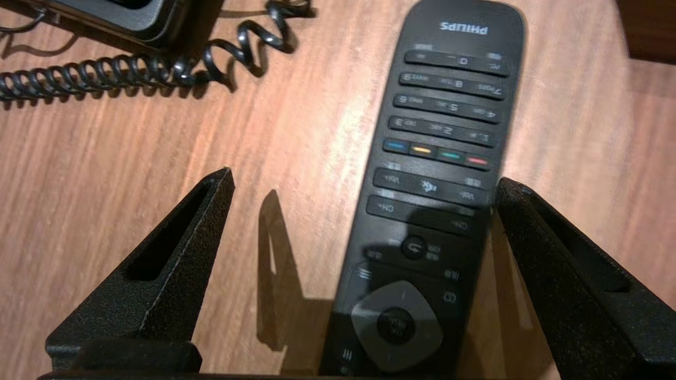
What's the camera's distance to pixel (559, 328)?
A. 4.0 centimetres
B. 8.2 centimetres
C. 1.9 centimetres
B
Is pixel (355, 22) less than 40 centimetres from the camera?
A. No
B. Yes
B
Check: pixel (518, 116) nearer than 30 centimetres to camera?
A. Yes
B. No
A
Pixel (218, 316) is it farther from camera than pixel (515, 362)?
A. Yes
B. No
A
